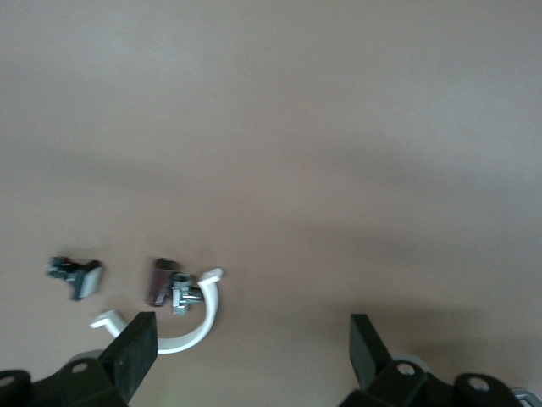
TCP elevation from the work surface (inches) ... 10.6
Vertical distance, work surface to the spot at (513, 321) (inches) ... 0.0
